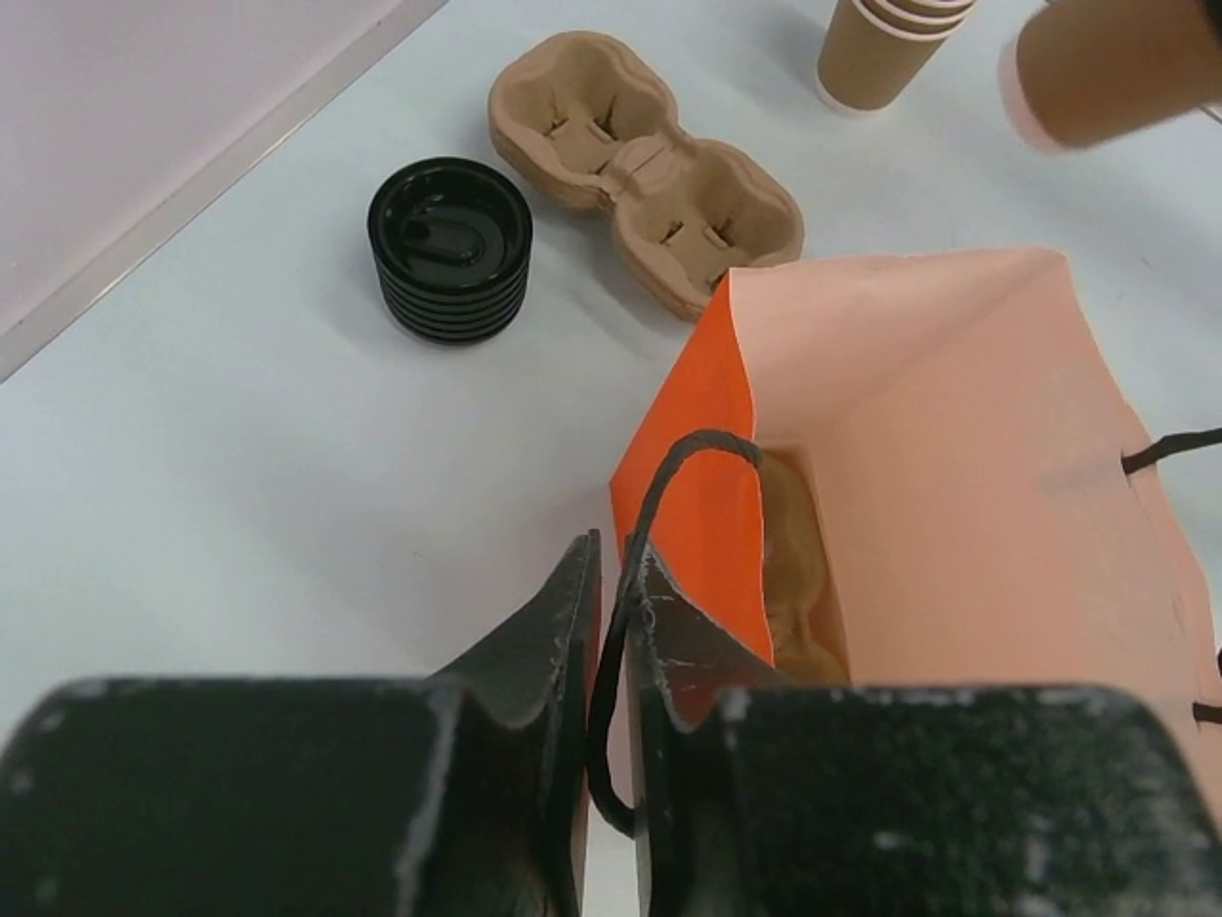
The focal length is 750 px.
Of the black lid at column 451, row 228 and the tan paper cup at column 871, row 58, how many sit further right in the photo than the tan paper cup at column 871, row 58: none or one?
none
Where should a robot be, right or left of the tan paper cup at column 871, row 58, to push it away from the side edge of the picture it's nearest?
right
